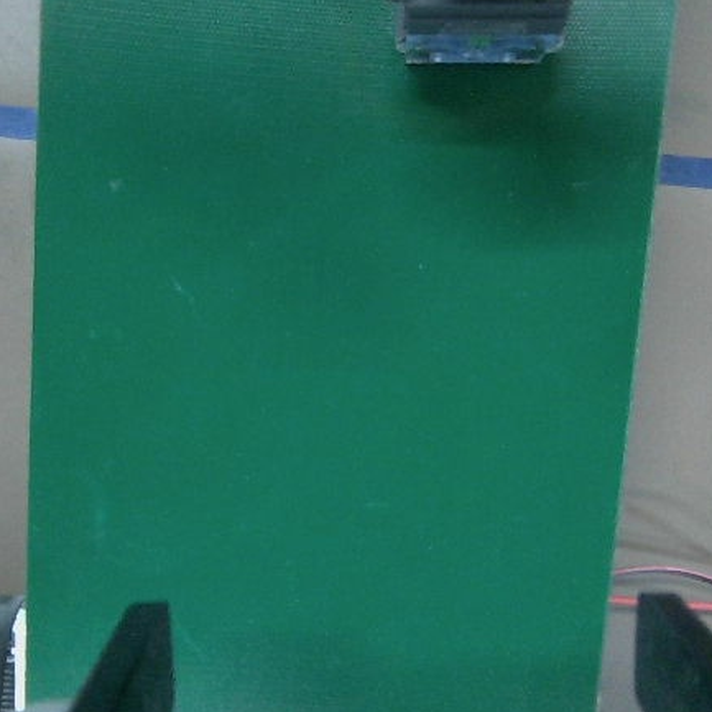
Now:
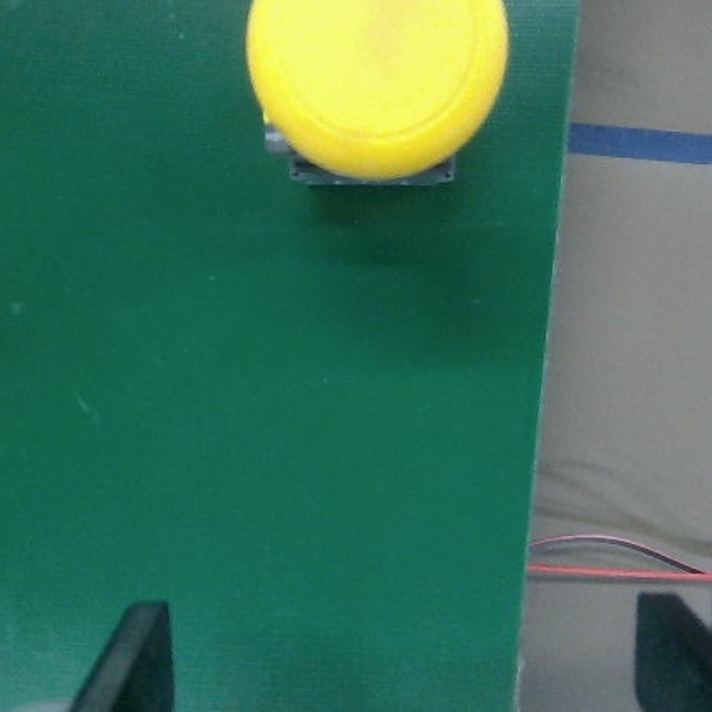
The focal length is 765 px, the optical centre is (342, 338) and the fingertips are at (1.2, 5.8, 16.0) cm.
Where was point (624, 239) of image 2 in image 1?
[699, 269]
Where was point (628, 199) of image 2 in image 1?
[705, 229]
